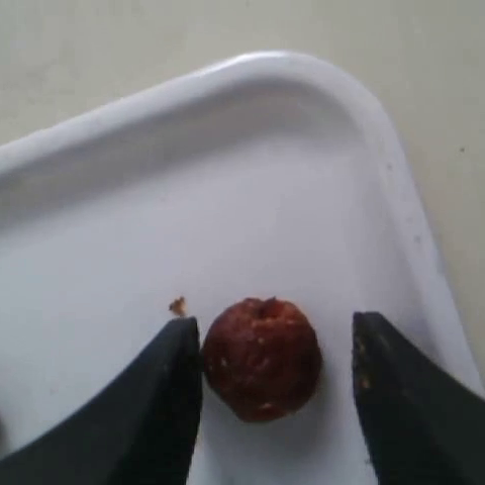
The Euclidean distance from the gripper fingertips to the white tray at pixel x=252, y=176 is 44 millimetres.
